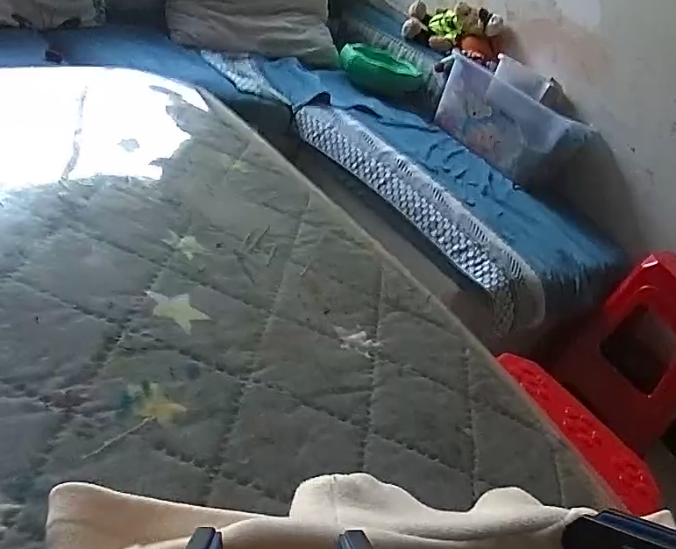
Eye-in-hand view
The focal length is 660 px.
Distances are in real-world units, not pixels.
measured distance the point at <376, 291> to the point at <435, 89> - 174 cm.
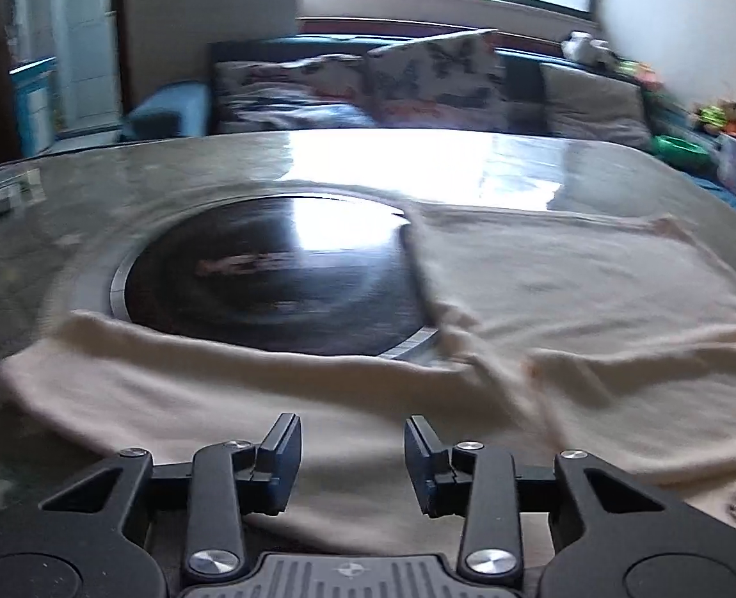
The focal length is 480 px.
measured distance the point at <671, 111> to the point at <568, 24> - 99 cm.
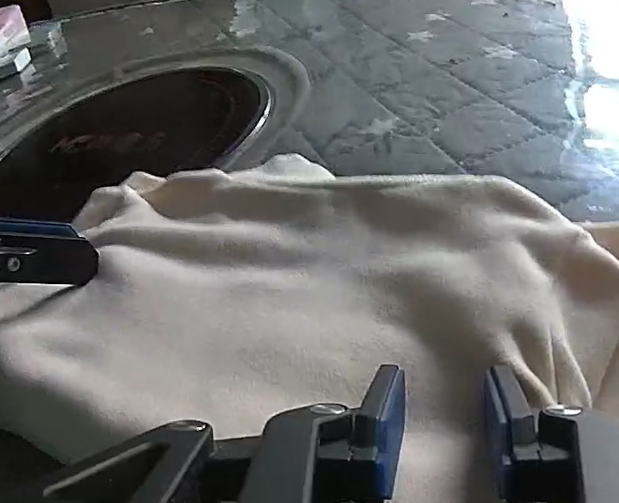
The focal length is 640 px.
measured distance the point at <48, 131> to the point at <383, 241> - 37 cm.
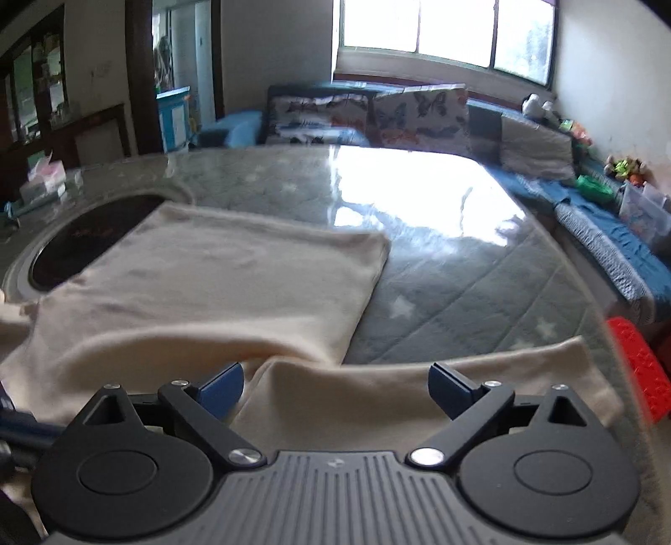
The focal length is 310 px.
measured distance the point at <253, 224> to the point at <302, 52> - 194 cm.
